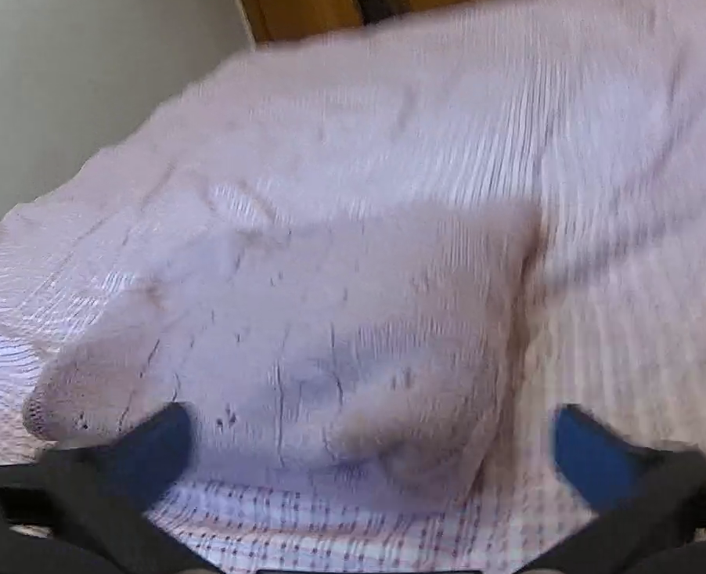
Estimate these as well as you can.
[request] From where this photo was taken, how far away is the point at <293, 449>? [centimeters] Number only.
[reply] 23.2
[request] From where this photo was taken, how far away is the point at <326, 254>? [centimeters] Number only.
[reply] 32.4
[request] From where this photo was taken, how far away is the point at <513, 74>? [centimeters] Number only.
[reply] 76.1
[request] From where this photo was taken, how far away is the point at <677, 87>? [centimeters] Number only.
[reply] 52.0
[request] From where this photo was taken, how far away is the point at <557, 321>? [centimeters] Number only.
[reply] 28.6
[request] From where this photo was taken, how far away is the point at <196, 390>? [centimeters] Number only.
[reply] 26.7
